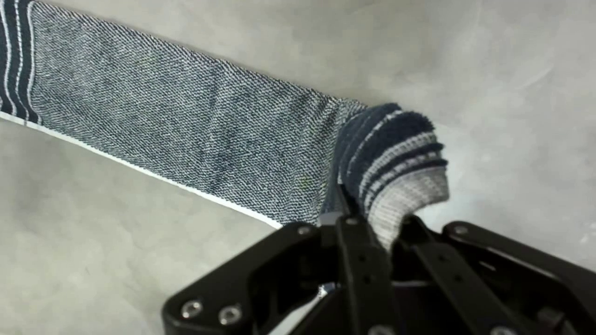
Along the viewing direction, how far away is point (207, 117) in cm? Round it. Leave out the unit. 36
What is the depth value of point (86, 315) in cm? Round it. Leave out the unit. 51
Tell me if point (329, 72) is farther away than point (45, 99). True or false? False
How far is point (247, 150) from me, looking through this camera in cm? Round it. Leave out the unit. 36
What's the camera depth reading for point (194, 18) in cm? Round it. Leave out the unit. 35
